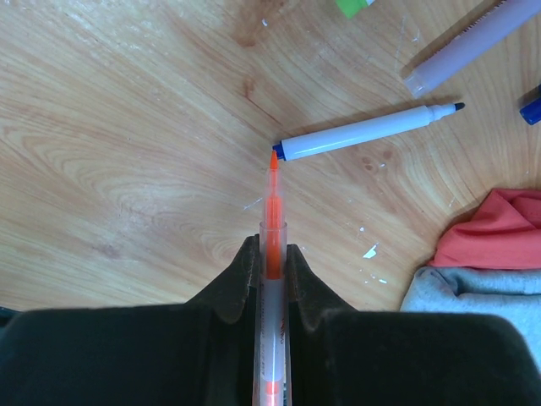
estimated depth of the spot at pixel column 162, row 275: 23 centimeters
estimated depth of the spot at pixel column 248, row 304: 9 centimeters
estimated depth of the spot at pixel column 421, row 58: 13 centimeters
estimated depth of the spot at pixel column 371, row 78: 14 centimeters
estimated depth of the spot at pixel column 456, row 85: 14 centimeters
